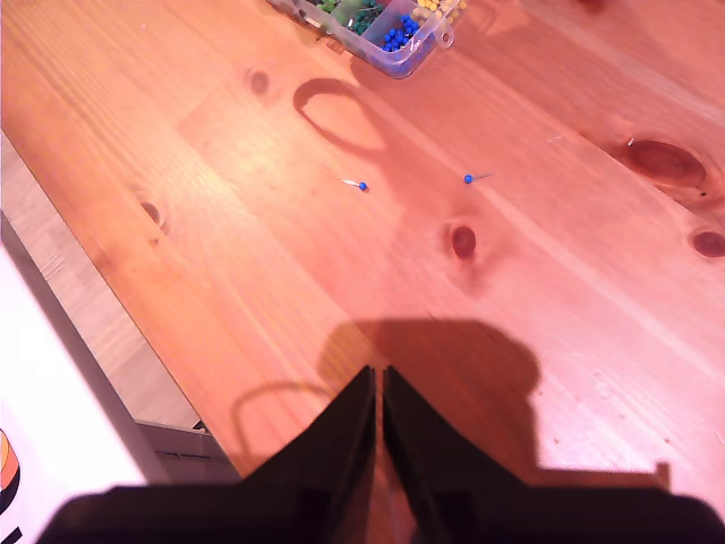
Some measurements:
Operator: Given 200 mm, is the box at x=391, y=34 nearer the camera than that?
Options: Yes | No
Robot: No
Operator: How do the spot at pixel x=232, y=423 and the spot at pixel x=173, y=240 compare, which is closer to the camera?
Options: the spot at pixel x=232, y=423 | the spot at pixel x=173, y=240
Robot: the spot at pixel x=232, y=423
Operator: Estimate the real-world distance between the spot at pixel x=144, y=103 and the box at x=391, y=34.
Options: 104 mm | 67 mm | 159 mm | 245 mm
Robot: 159 mm
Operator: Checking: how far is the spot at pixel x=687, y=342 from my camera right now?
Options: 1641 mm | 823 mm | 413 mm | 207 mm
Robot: 207 mm
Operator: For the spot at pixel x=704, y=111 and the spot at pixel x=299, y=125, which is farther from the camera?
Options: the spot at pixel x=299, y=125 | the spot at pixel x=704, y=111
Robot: the spot at pixel x=299, y=125
